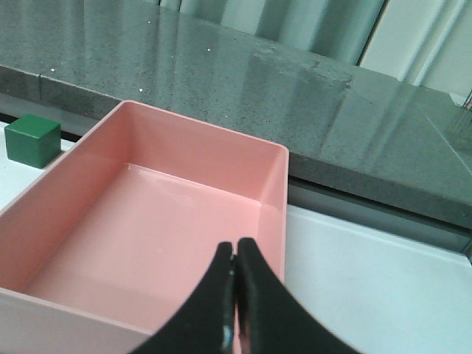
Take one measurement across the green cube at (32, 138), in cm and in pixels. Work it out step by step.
Actual size ≈ 7.3 cm
Edges: (32, 114), (32, 166)
Size in the image = 166 - 114 = 52 px
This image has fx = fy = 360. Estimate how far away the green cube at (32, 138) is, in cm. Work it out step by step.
Depth = focal length · actual size / size in the image = 360 · 7.3 / 52 = 50.5 cm
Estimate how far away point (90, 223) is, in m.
0.434
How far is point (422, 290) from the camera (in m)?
0.495
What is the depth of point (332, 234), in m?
0.545
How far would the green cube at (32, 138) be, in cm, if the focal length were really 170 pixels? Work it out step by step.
Depth = focal length · actual size / size in the image = 170 · 7.3 / 52 = 23.9 cm
